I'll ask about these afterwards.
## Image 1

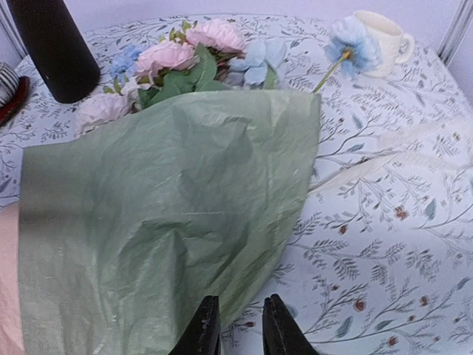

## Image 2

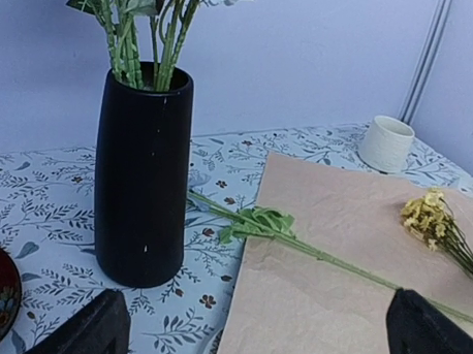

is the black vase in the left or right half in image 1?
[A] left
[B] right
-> [A]
